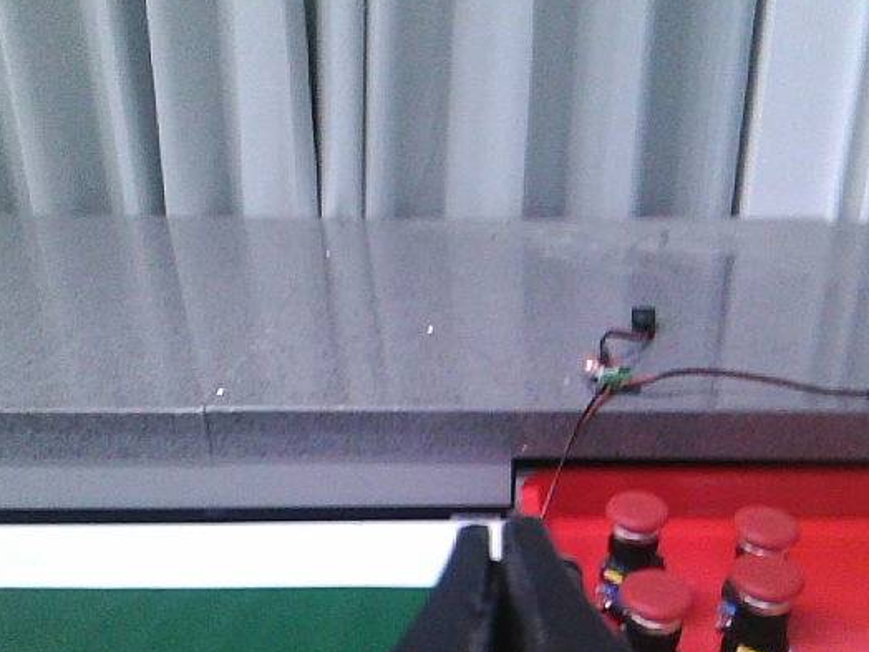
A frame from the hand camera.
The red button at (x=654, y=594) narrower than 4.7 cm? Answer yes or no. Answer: yes
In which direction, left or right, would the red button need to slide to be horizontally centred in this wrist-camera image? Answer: left
